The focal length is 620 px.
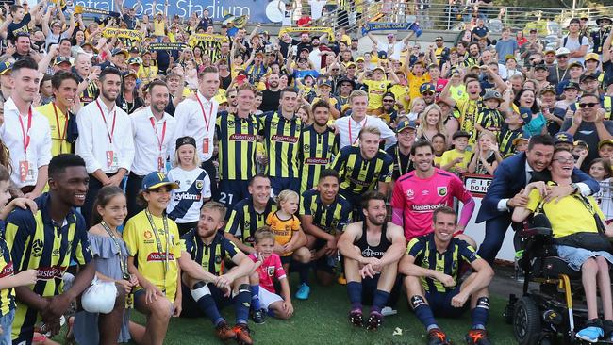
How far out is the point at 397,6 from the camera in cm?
2286

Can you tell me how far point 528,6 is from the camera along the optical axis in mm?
34625

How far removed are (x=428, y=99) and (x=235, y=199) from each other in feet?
15.1

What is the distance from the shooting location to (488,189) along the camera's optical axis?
6168 millimetres

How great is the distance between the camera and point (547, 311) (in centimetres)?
498

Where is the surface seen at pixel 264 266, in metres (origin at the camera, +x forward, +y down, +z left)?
(6.05, 0.92, 0.41)

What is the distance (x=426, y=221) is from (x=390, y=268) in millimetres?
900

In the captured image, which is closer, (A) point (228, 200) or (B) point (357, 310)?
(B) point (357, 310)

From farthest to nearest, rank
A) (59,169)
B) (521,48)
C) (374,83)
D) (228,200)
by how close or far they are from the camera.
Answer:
(521,48) → (374,83) → (228,200) → (59,169)

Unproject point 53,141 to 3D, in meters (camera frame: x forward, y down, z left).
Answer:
(5.84, -0.29, 2.39)

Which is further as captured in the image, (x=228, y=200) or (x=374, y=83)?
(x=374, y=83)

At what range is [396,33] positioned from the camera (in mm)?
19875

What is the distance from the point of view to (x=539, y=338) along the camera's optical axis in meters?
5.00

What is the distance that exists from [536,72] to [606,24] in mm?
6374

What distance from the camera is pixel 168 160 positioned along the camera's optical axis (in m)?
7.15

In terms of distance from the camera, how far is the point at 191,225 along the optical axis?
642cm

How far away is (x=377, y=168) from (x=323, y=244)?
107 centimetres

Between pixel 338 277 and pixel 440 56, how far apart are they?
36.4ft

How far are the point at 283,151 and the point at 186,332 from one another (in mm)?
2644

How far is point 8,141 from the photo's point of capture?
5.06 meters

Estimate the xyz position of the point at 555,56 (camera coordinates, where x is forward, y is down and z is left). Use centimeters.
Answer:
(1352, -254, -542)

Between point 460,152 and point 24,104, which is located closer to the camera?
point 24,104

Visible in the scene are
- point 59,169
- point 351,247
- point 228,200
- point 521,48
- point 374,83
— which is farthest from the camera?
point 521,48
